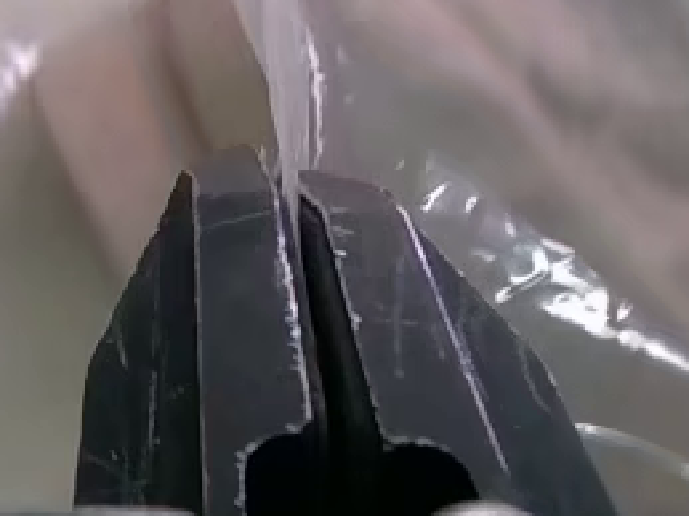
**Let me know whether the point at <208, 275> is farther from the camera than 6 cm.
[A] No
[B] Yes**
B

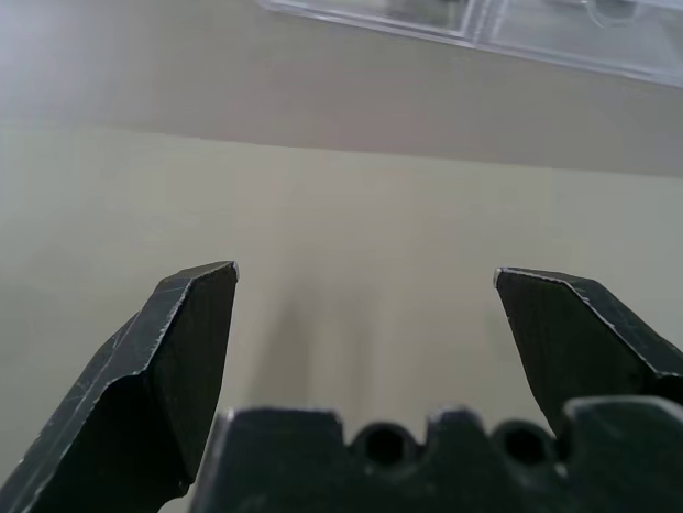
**Let me know whether the point at <364, 394> is farther from the camera than 6.9 cm.
[A] No
[B] Yes**
B

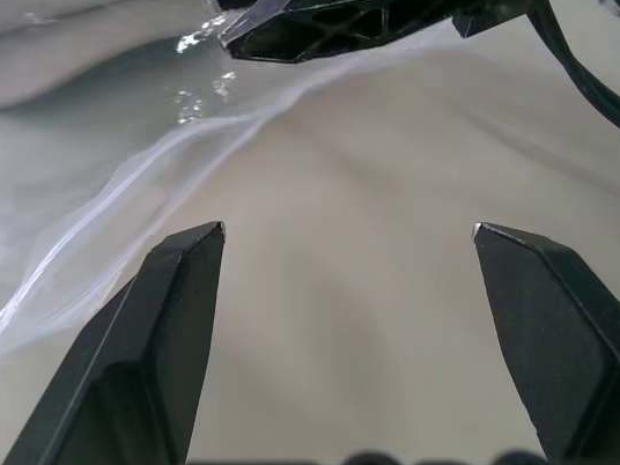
**Let me know whether the point at <348, 206> is farther from the camera than 40 cm.
[A] Yes
[B] No**
B

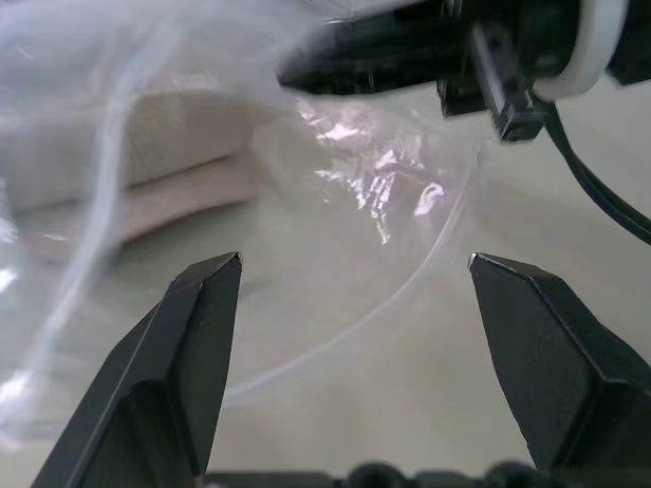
**Let me know whether the point at <154, 388> is farther from the camera than 2 cm.
[A] Yes
[B] No**
A

